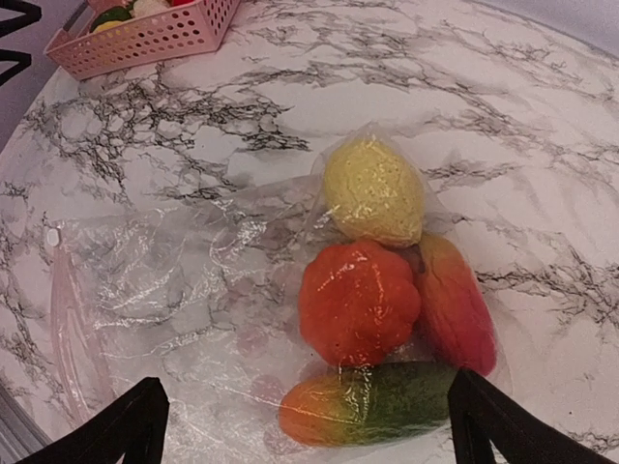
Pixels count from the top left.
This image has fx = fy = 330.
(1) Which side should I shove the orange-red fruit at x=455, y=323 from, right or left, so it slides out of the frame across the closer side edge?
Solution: left
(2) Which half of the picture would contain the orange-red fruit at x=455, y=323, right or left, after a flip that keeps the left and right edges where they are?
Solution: right
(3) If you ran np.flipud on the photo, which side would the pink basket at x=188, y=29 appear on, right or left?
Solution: left
